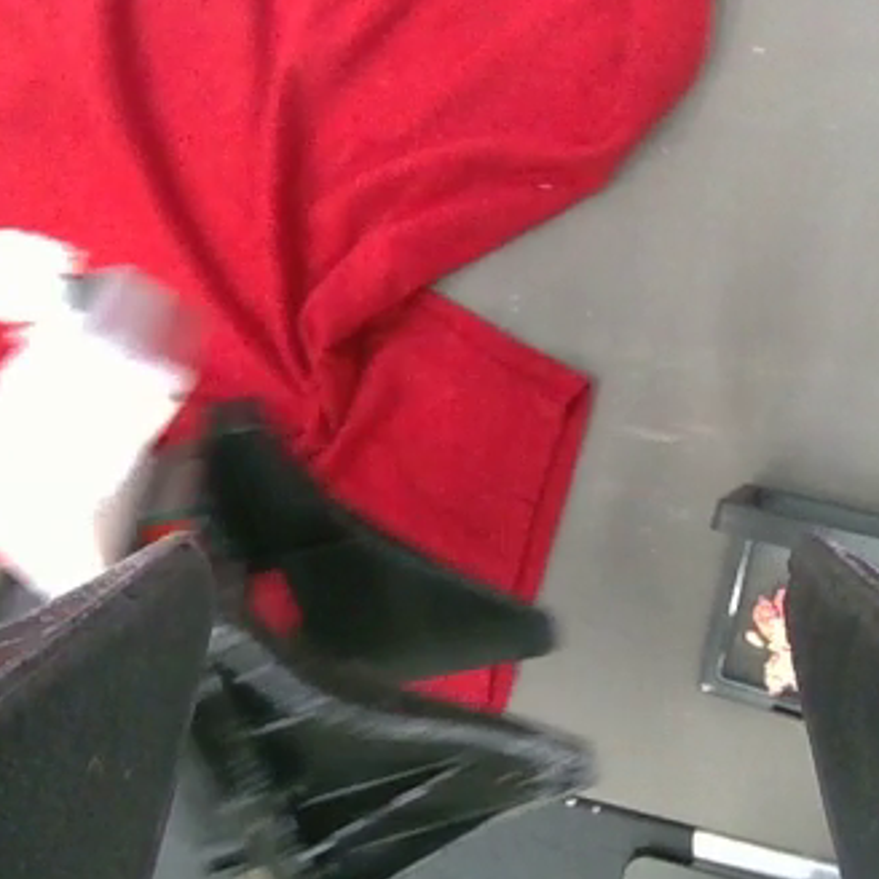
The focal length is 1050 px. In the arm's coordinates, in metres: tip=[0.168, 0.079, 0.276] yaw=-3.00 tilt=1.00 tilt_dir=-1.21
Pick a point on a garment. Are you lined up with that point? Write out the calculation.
Garment: at (282, 28)
Going straight down, the gripper lands at: (723, 514)
Error right in the image ~ -0.197 m
Error up in the image ~ 0.219 m
Image right, in the arm's axes = (cos(yaw), sin(yaw)) = (cos(-3.00), sin(-3.00)) = (-0.990, -0.141)
Image up, in the arm's axes = (-sin(yaw), cos(yaw)) = (0.141, -0.990)
Move = error right * image right + error up * image up = -0.197 * (-0.990, -0.141) + 0.219 * (0.141, -0.990) = (0.226, -0.189) m
Goal = tip + move = (0.168, 0.079) + (0.226, -0.189) = (0.394, -0.110) m
Length of the move = sqrt(0.226**2 + (-0.189)**2) = 0.295 m
Lined up (within 0.02 m)? 0.295 >= 0.02, so no
